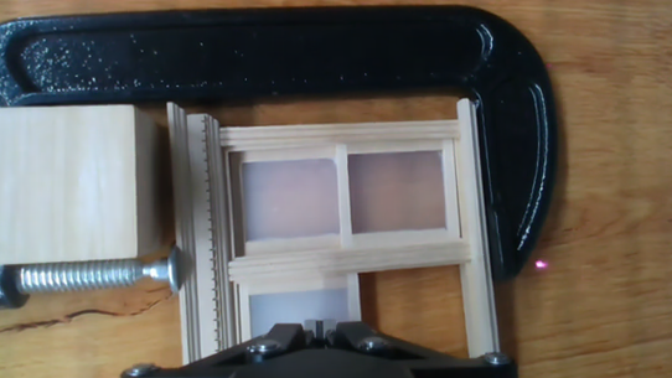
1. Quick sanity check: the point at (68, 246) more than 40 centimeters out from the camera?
no
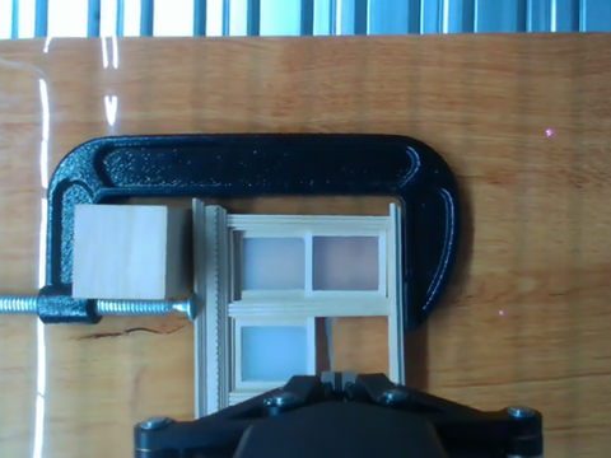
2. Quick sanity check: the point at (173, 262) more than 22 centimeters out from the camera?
yes
